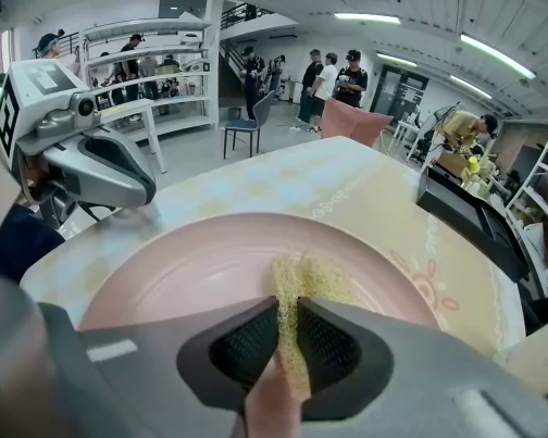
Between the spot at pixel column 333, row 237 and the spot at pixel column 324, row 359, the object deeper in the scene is the spot at pixel column 333, row 237.
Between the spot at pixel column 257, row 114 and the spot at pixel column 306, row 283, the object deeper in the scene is the spot at pixel column 257, row 114.
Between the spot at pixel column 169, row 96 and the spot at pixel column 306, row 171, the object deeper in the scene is the spot at pixel column 169, row 96.
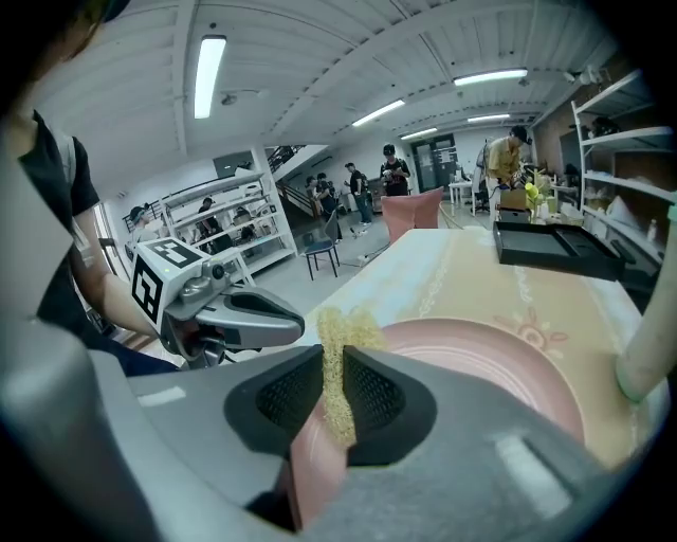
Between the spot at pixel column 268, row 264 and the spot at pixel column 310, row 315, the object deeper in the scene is the spot at pixel column 268, row 264.
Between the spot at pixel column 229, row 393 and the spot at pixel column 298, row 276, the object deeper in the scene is the spot at pixel column 298, row 276.
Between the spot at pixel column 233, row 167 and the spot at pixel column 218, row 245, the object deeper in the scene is the spot at pixel column 233, row 167.
